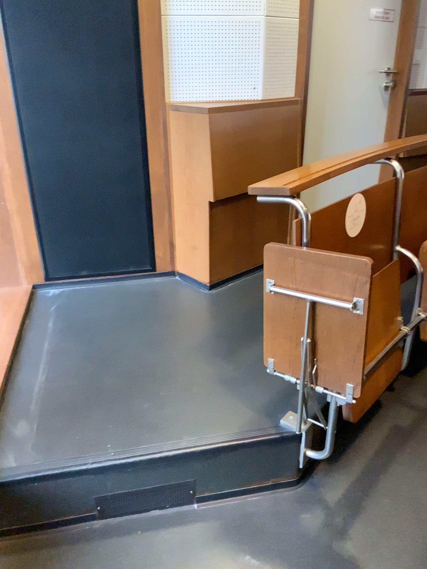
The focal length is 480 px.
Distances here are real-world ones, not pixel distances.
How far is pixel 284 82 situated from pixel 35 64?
46.8 inches

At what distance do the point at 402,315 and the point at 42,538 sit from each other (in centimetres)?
137

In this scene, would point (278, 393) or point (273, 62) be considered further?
point (273, 62)

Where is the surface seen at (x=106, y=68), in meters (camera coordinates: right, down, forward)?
(-0.47, -0.94, 2.13)

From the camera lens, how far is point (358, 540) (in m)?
1.42

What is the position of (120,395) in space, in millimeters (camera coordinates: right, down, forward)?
(-327, 415, 1686)

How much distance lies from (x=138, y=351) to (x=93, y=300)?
0.54 m

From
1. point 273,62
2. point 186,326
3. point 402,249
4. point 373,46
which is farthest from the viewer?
point 373,46

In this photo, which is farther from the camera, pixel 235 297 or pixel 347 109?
pixel 347 109

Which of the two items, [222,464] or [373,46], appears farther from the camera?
[373,46]

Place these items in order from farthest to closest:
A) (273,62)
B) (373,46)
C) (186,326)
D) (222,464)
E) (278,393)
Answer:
(373,46), (273,62), (186,326), (278,393), (222,464)

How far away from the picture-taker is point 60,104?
215 cm

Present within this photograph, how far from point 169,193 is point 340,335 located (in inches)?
54.6

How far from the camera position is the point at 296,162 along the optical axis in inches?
104

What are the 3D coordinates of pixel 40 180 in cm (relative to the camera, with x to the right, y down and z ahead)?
(-82, -47, 226)

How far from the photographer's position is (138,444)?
4.80 ft

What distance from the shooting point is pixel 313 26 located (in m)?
2.54

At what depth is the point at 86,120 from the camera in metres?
2.20

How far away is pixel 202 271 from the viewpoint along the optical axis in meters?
2.44

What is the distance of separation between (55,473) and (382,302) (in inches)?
45.8

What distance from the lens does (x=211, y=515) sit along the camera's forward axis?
1.50m

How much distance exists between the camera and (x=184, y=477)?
1.50m

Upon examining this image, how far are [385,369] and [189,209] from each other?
3.97 feet
